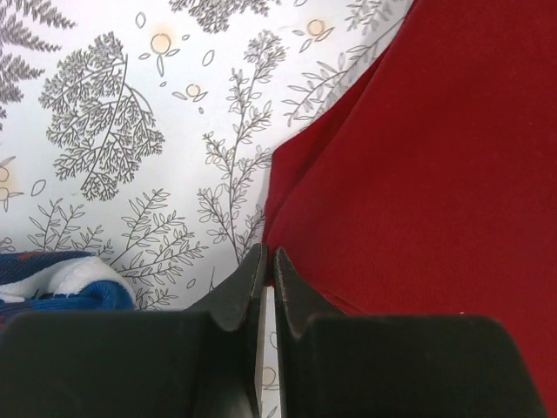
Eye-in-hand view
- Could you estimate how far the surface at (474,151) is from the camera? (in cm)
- About 16.2 cm from the camera.
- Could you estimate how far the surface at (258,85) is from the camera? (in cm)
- About 15.9 cm from the camera.
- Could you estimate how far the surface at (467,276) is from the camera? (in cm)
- About 16.5 cm from the camera.
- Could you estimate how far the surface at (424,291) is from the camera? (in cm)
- About 16.3 cm from the camera.
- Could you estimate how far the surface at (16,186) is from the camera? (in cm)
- About 15.7 cm from the camera.
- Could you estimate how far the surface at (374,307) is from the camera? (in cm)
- About 16.0 cm from the camera.
